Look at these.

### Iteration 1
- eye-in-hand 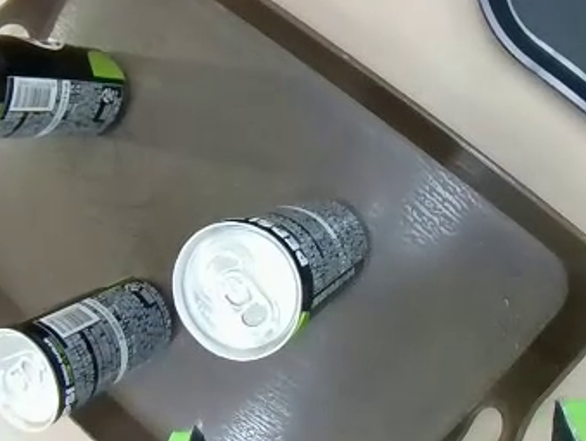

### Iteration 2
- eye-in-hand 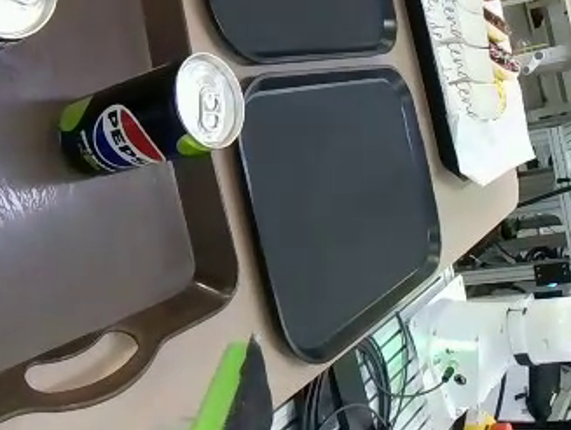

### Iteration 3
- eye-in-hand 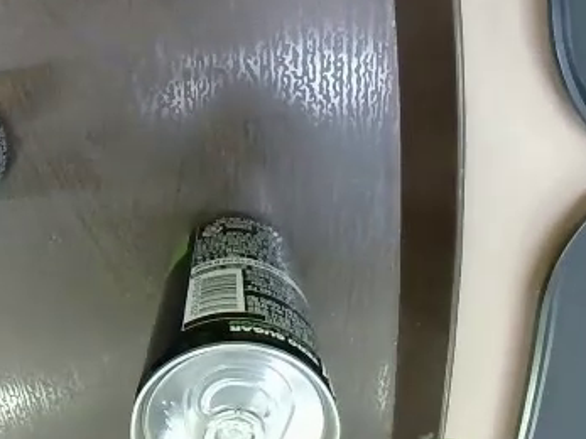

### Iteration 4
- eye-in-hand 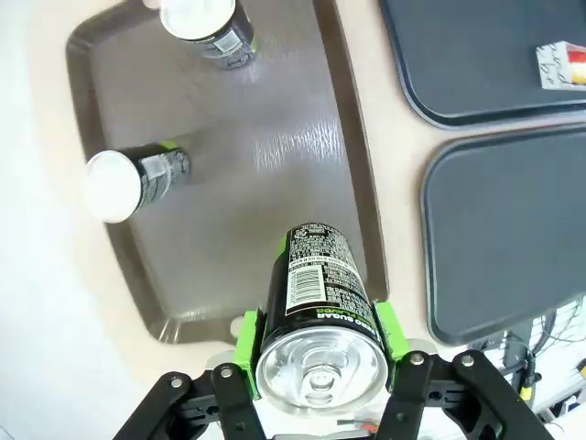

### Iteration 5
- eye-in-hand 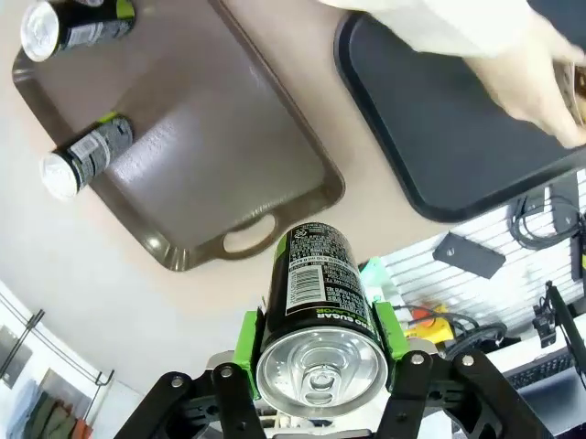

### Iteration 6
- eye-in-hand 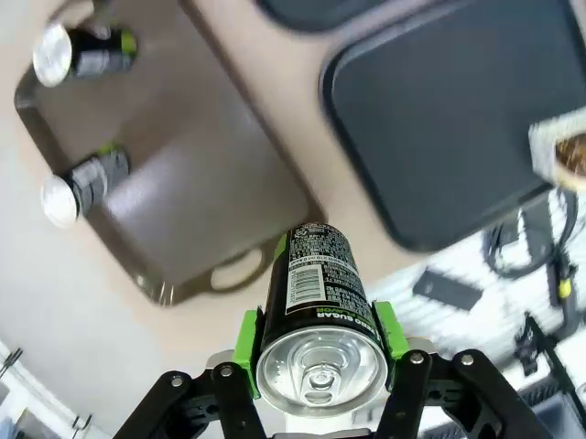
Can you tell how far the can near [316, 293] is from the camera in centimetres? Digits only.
12.9
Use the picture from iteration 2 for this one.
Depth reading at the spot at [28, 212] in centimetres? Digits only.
36.4
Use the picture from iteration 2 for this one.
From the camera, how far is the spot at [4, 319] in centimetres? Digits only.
34.3
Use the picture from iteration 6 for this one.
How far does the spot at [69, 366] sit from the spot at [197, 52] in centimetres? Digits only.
306.7
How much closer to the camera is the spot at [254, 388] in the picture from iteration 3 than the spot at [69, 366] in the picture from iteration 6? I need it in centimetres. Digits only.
212.4
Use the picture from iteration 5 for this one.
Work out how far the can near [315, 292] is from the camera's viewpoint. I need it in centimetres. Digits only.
12.8
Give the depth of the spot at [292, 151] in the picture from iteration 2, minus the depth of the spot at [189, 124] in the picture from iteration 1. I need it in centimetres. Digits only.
22.9
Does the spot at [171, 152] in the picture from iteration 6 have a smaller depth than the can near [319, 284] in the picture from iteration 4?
No
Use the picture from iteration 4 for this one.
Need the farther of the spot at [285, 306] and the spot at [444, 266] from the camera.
spot at [444, 266]
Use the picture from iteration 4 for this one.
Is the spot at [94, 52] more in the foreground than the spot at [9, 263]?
Yes
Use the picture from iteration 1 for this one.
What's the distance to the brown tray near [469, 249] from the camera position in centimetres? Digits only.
31.3
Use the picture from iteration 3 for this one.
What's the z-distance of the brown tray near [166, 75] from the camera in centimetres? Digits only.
22.8
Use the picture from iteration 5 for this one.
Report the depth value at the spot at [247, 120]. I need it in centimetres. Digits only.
32.9
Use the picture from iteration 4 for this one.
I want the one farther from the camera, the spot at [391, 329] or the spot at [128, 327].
spot at [128, 327]
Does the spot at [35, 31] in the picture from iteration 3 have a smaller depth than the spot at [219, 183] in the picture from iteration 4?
Yes
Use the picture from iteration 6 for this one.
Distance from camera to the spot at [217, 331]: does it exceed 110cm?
No
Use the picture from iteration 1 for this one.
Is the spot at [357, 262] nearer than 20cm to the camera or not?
No
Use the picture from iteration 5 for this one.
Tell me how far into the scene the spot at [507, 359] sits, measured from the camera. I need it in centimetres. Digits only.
69.2
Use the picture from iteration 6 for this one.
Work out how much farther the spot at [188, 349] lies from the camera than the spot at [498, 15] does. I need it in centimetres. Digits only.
27.6
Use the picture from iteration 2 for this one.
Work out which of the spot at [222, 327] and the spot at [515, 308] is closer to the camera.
spot at [222, 327]
